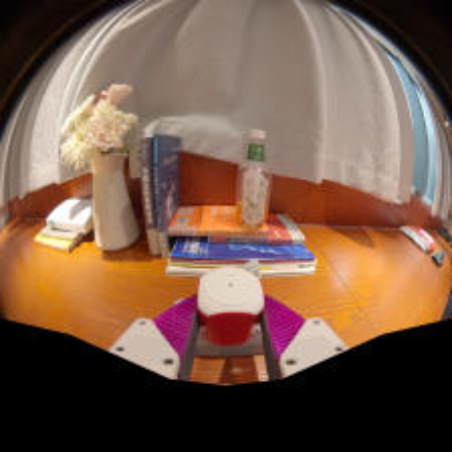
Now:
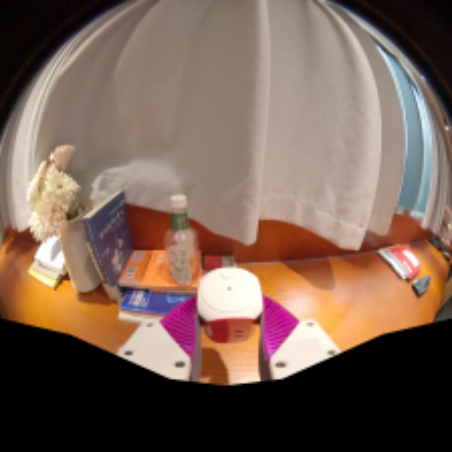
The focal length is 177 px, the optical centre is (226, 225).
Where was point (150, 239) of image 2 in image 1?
[201, 193]
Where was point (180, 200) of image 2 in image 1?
[259, 133]
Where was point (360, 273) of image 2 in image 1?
[391, 240]
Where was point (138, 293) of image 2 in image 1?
[192, 242]
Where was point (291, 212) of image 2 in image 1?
[337, 172]
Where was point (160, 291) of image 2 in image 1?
[221, 238]
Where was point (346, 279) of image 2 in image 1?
[382, 243]
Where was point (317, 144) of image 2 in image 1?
[353, 116]
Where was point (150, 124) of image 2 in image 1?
[212, 83]
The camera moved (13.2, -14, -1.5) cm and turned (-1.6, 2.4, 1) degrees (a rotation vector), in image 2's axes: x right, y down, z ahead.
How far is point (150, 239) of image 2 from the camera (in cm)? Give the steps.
Same point in image 1: (201, 193)
Lens distortion: too large to triangulate
Depth by eye ≈ 47.9 cm
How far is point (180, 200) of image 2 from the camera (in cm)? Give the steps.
Same point in image 1: (259, 133)
Lens distortion: too large to triangulate
Depth by eye ≈ 31.1 cm
